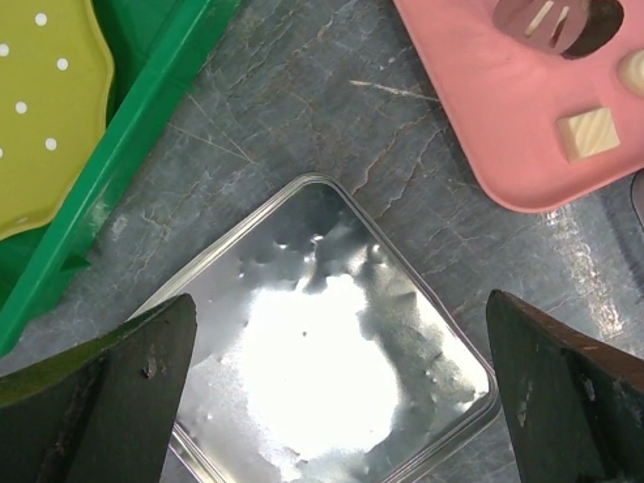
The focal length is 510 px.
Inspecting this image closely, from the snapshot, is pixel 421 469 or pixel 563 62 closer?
pixel 563 62

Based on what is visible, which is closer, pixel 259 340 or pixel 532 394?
pixel 532 394

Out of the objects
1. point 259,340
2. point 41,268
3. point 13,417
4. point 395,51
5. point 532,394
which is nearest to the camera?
point 13,417

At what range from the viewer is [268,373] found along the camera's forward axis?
0.320 metres

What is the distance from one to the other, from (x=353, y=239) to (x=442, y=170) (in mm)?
67

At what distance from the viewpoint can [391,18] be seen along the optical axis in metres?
0.296

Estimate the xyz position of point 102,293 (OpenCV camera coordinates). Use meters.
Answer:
(-0.139, 0.033, 0.330)

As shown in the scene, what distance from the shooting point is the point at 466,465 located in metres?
0.313

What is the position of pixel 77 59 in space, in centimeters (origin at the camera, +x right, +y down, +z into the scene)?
(-14.4, -10.8, 30.6)

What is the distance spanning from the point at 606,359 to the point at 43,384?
97 mm

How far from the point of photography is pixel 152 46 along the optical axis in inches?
12.20

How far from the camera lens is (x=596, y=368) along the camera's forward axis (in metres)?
0.085

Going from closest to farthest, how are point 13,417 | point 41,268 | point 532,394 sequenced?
point 13,417 < point 532,394 < point 41,268

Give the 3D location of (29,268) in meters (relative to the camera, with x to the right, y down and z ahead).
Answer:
(-0.150, 0.014, 0.267)

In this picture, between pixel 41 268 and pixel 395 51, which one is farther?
pixel 395 51

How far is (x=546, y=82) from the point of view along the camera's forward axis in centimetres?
28.5

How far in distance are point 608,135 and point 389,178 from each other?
0.400 ft

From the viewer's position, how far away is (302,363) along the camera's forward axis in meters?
0.317

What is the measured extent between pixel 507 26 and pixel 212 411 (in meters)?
0.289

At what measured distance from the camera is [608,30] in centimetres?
26.3

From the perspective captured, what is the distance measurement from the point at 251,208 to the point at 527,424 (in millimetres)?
228

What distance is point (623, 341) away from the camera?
29.6 centimetres

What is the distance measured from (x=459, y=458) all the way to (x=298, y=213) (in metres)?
0.181
